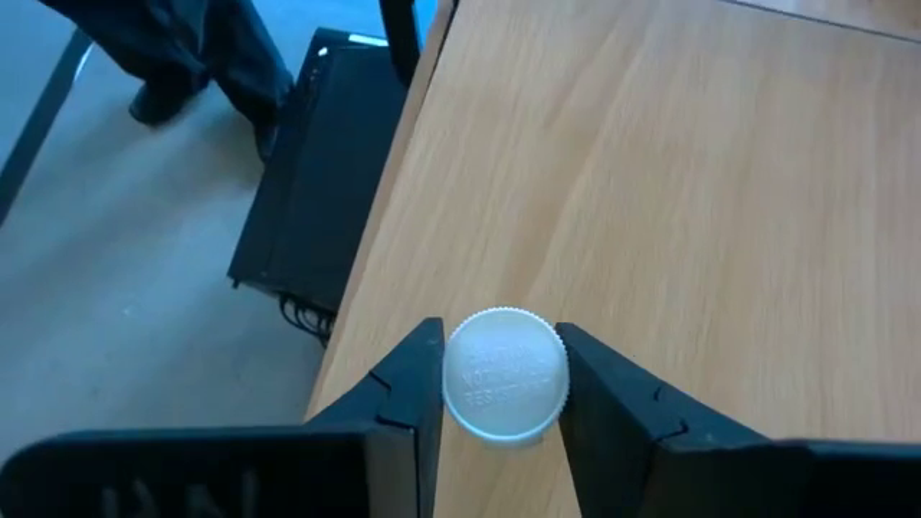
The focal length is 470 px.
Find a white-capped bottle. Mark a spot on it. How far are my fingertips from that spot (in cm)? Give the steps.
Where the fingertips would meet: pixel (507, 344), depth ≈ 11.0 cm
White-capped bottle: pixel (504, 373), depth ≈ 9.3 cm
Ahead = object depth - fingertip depth = 9.3 - 11.0 = -1.7 cm
Right of the fingertips ≈ -0.2 cm
Down from the fingertips ≈ 0.3 cm
Distance = √(ahead² + right² + down²) = √((-1.7)² + (-0.2)² + 0.3²) = 1.7 cm
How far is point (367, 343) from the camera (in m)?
0.163
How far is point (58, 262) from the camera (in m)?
1.125
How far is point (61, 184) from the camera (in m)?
1.176
